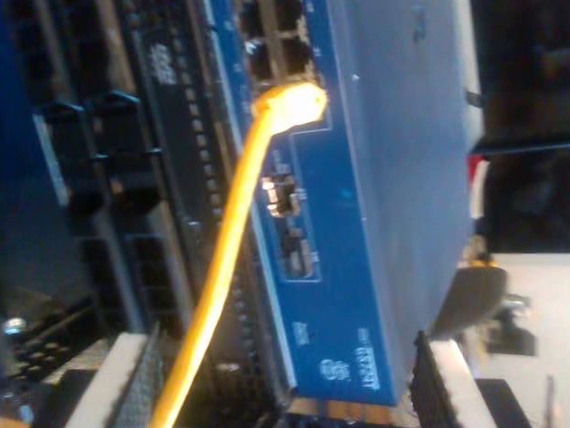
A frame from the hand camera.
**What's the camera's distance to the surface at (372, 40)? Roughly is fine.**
The distance between the lens and the surface at (372, 40) is 22 cm.

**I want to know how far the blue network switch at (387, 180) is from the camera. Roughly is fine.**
Looking through the camera, the blue network switch at (387, 180) is about 23 cm away.

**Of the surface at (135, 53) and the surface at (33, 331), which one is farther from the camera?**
Comparing the surface at (135, 53) and the surface at (33, 331), the more distant object is the surface at (33, 331).

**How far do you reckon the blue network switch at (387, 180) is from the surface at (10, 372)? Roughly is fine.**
The distance separating the blue network switch at (387, 180) and the surface at (10, 372) is roughly 24 cm.

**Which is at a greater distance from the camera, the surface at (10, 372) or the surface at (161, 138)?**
Of the surface at (10, 372) and the surface at (161, 138), the one with the larger depth is the surface at (10, 372).

